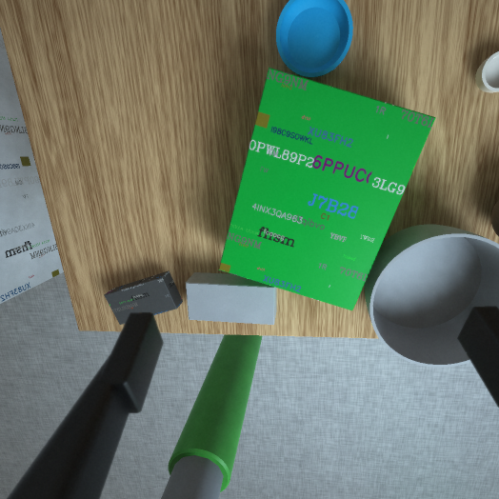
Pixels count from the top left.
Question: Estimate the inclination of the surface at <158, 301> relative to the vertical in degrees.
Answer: 90

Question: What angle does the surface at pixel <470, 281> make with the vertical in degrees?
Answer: 90

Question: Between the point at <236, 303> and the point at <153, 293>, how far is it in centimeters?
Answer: 9.7

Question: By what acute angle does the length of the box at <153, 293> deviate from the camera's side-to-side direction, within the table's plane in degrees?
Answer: 20

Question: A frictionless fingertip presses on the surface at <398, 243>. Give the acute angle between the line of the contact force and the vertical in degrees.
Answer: 86

